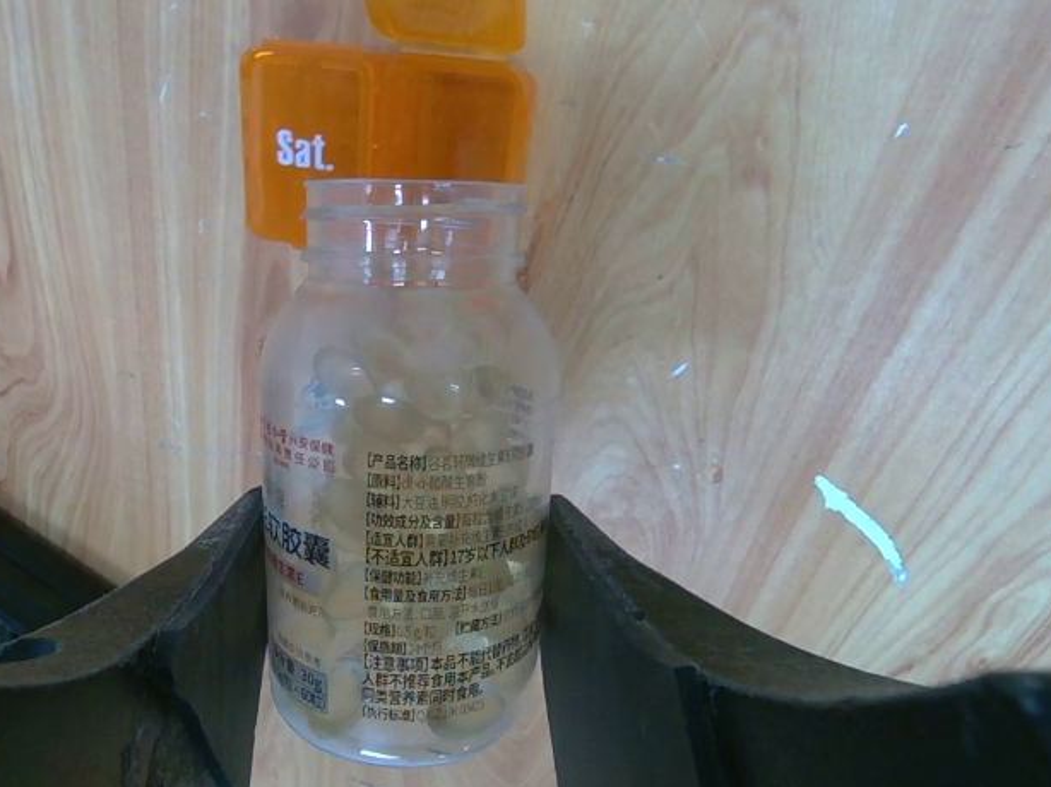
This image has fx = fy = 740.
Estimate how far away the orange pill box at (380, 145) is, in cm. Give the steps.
Real span: about 5.8 cm
Endpoints: (243, 145), (528, 145)
Span in the image = 528 - 243 = 285 px
Depth = focal length * real span / span in the image = 740 * 5.8 / 285 = 15.1 cm
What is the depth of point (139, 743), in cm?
6.6
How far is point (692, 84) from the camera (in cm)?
14.2
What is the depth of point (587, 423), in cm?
18.1
